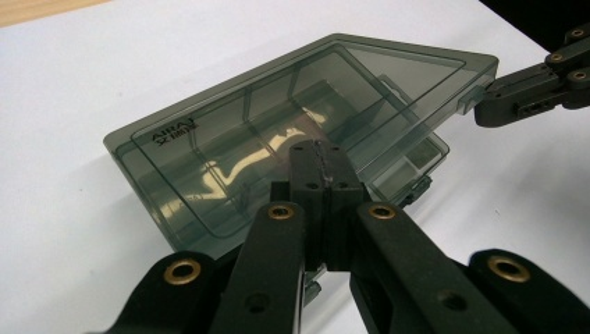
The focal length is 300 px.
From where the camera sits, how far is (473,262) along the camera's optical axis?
2.40 inches

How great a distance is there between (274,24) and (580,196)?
0.348m

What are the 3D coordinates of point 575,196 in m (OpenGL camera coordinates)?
(0.269, -0.029, -0.288)

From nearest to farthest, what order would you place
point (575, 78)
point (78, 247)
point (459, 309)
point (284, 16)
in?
point (459, 309) < point (575, 78) < point (78, 247) < point (284, 16)

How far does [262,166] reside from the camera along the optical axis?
0.740 feet

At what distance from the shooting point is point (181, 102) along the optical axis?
0.663 ft

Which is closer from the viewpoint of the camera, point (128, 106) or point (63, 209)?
point (63, 209)

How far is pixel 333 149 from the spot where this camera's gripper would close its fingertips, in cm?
1.5

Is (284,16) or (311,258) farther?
(284,16)

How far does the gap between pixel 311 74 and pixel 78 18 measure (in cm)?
21.6

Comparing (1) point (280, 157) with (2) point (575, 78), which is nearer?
(2) point (575, 78)

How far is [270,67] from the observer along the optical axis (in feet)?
0.762

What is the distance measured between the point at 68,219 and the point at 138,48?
0.159 m

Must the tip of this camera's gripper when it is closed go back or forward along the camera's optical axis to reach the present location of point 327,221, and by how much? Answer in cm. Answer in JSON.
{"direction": "back", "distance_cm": 1.9}

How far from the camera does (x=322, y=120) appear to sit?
25.3 centimetres

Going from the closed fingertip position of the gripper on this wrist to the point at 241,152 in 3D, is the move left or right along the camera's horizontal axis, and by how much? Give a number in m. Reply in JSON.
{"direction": "left", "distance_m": 0.045}

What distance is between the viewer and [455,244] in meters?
0.238

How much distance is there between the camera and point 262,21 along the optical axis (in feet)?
1.033

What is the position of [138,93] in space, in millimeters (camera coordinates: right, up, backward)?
(-128, 60, -246)

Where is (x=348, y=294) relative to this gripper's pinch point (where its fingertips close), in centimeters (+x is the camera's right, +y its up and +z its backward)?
(3.2, -9.1, -9.6)

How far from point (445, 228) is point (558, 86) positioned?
0.124 metres

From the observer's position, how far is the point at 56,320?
166 millimetres

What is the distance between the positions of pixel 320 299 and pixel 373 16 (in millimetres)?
322

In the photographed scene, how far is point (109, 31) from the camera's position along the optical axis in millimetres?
270

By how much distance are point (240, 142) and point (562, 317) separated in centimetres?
20.8

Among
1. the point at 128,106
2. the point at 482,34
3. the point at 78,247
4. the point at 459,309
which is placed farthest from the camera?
the point at 482,34

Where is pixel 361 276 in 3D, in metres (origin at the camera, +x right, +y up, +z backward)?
(0.017, -0.029, -0.080)
